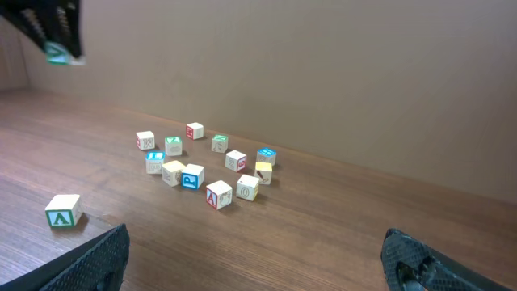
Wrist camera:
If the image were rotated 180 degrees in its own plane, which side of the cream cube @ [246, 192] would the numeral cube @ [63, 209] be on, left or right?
right

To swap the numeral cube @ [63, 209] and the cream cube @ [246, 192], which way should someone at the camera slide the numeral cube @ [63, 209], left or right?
right

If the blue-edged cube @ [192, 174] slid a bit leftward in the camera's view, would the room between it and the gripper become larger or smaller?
larger

